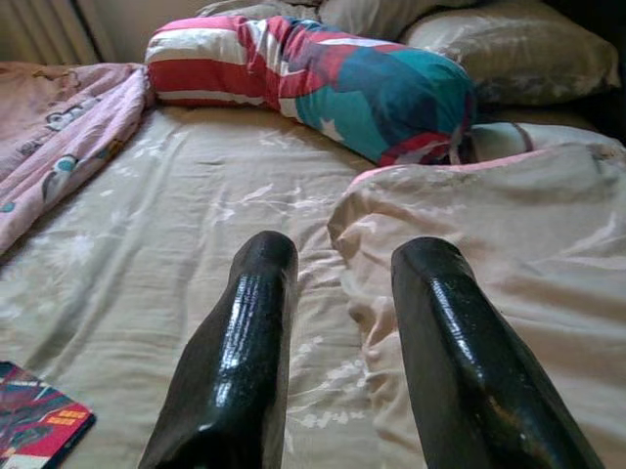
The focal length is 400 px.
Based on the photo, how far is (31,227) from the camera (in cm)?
68.9

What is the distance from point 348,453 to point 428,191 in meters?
0.32

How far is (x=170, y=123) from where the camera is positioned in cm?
95.5

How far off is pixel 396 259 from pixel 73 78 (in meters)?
1.30

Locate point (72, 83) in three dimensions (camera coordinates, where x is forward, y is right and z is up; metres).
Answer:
(1.087, -0.672, 0.421)

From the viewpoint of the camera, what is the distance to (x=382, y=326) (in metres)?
0.39

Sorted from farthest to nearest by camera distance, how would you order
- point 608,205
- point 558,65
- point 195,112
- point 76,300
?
1. point 195,112
2. point 558,65
3. point 76,300
4. point 608,205

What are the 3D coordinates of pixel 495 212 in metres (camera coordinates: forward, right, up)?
(0.474, 0.220, 0.026)

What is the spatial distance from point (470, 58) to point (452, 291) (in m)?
0.83

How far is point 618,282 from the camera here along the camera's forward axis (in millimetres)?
370

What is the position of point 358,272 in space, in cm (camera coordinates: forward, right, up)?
(49.6, 5.6, -4.8)

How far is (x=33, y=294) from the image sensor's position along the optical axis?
1.868 feet

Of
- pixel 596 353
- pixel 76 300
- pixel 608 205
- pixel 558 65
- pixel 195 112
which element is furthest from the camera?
pixel 195 112

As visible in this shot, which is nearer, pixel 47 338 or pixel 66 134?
pixel 47 338

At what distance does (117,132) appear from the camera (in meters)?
0.86

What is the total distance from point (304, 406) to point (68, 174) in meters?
0.65

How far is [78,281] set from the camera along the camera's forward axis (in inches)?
23.04

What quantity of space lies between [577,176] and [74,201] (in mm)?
828

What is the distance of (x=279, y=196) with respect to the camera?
71.6 cm

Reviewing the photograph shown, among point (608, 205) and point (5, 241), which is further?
point (5, 241)

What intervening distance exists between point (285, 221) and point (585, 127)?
644 mm

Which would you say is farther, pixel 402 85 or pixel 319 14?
pixel 319 14

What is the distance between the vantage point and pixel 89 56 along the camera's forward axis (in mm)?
1364
